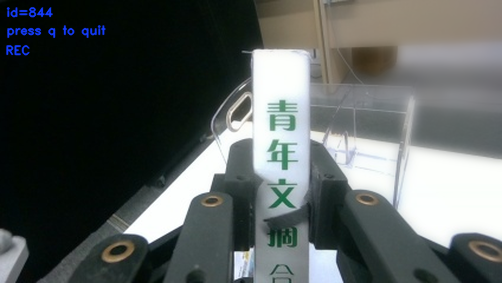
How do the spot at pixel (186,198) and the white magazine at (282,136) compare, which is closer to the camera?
the white magazine at (282,136)

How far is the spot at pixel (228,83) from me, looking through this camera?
about 138.5 centimeters

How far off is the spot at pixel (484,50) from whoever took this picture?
about 168.5 centimeters

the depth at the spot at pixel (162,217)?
about 43.9 centimeters

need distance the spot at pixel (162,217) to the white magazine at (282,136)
about 40.5 centimeters

